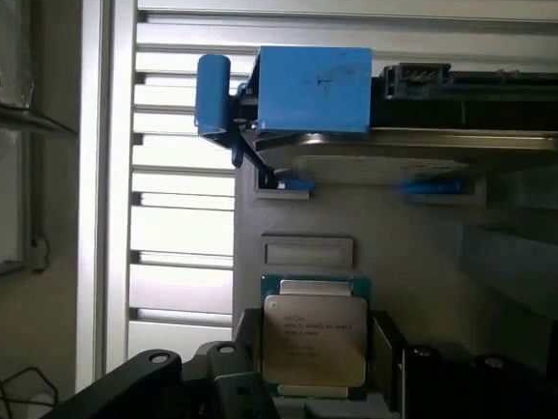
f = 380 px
Of the grey fixture seen at (430, 266) and the hard drive seen at (430, 148), the one with the larger depth is the grey fixture.
The estimated depth of the cpu seen at (315, 341) from the camera is 13.8 cm.
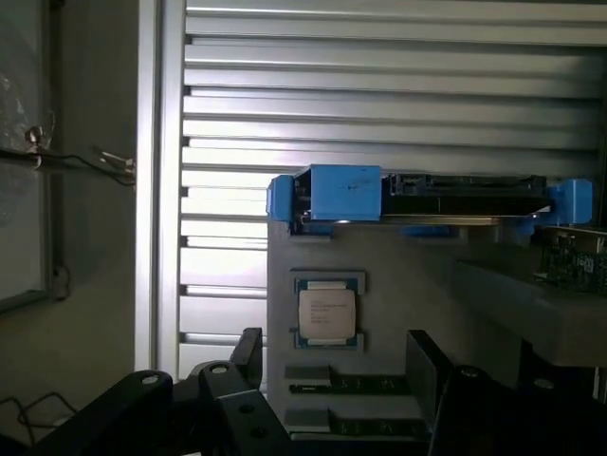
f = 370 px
Of the cpu seen at (326, 311) and the point at (81, 394), the one with the larger depth is the point at (81, 394).
The estimated depth of the point at (473, 109) from the camera is 29.0 cm.
